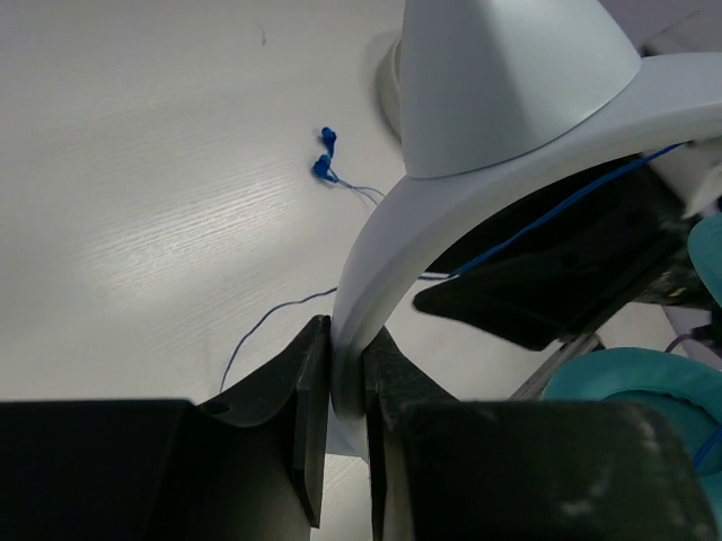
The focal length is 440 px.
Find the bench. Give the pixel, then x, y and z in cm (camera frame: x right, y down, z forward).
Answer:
(148,169), at (-19.5, -9.7, 39.6)

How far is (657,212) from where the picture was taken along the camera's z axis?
18.9 cm

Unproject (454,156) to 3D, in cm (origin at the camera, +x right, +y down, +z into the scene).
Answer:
(1.8, -2.4, 8.8)

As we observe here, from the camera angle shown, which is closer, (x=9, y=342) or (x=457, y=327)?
(x=9, y=342)

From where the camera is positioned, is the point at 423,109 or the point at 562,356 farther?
the point at 562,356

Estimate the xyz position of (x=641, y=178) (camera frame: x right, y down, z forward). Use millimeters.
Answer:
(127, -45, 200)

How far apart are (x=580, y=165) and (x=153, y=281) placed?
37.1 cm

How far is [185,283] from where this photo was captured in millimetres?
389

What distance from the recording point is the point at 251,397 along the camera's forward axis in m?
0.081

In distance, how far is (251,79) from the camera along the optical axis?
471mm

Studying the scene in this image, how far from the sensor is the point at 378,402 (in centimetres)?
7.7

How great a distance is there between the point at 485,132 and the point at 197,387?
35.7 cm

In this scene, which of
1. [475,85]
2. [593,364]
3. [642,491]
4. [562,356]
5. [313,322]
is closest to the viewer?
[642,491]

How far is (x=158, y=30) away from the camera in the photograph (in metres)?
0.431

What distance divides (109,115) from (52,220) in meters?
0.109

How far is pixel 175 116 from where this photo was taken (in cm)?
42.0

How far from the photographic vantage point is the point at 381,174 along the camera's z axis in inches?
20.86

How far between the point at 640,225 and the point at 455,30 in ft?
0.515
